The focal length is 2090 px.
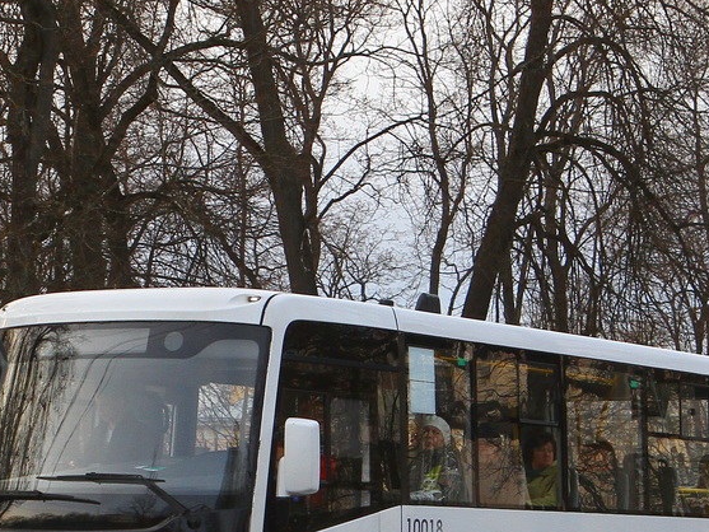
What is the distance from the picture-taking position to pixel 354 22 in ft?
92.5

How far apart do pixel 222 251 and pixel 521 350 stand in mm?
12155

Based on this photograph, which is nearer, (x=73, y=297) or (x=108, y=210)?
(x=73, y=297)

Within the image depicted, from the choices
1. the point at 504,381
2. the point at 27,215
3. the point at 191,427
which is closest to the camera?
the point at 191,427

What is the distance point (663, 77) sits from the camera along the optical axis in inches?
1073

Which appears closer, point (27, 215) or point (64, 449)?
point (64, 449)

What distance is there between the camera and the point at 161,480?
11.6m

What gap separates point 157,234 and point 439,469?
41.7 feet

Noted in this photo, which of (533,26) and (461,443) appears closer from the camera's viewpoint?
(461,443)

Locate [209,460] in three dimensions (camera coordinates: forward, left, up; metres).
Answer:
(11.68, 0.81, -1.08)

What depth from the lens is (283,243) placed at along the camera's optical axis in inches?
1108

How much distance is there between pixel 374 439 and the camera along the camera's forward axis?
41.7ft

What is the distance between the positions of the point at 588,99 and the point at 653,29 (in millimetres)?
1631

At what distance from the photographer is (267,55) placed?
83.2 feet

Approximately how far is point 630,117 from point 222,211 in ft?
18.2

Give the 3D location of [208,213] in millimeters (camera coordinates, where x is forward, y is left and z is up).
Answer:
(25190, 1755, 632)

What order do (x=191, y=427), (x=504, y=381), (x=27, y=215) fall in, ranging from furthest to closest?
1. (x=27, y=215)
2. (x=504, y=381)
3. (x=191, y=427)

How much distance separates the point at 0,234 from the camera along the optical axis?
81.3ft

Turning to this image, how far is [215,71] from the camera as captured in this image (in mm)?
27956

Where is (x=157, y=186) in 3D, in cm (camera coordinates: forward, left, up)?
(2599, 244, 98)

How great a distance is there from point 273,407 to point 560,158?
17.7 m

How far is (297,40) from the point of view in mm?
25894

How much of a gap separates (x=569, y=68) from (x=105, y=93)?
6459mm
